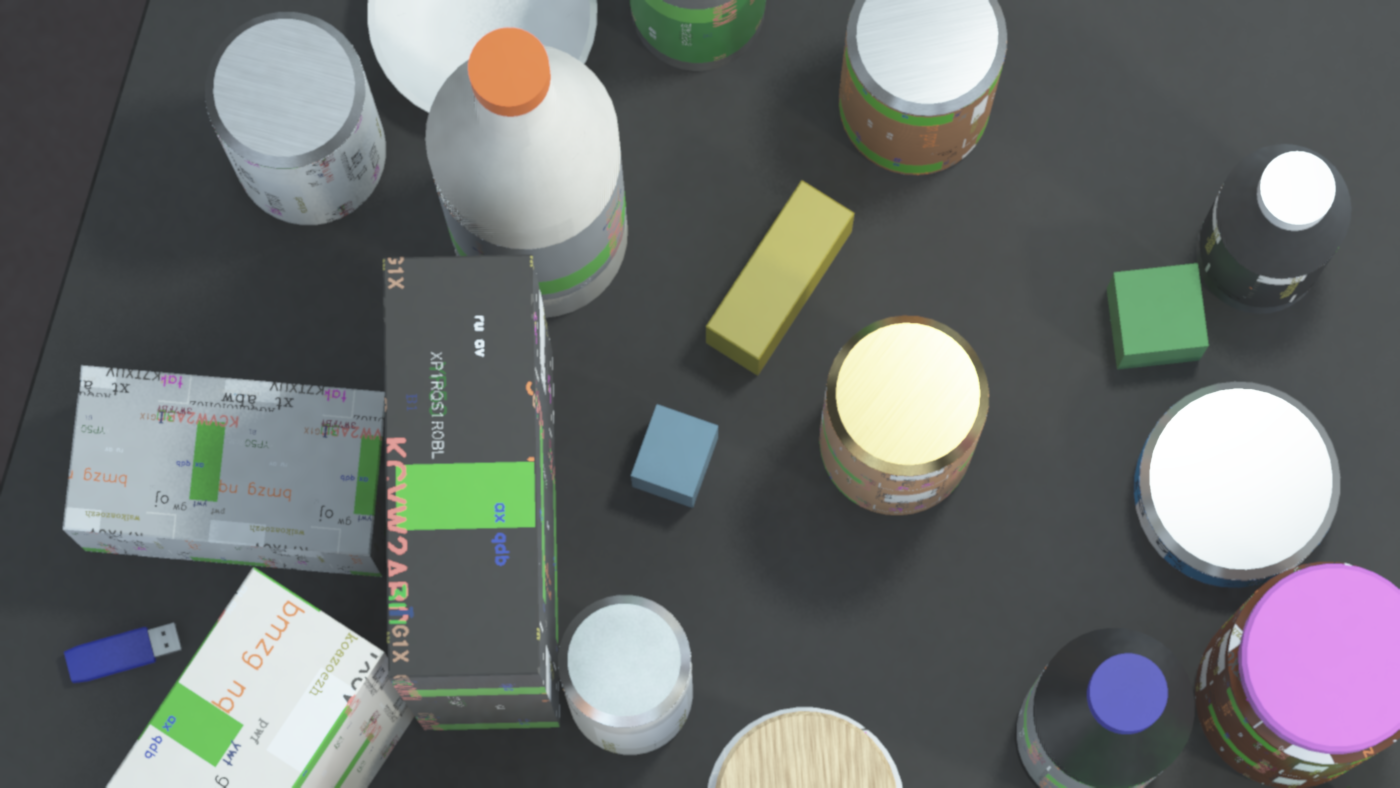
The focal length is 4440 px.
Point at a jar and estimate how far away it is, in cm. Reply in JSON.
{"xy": [1304, 676], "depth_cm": 174.9}
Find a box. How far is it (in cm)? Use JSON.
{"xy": [228, 471], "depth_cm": 184.6}
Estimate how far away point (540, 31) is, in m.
1.944
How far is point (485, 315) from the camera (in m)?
1.707
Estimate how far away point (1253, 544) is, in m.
1.874
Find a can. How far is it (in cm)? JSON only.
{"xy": [1236, 484], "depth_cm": 187.9}
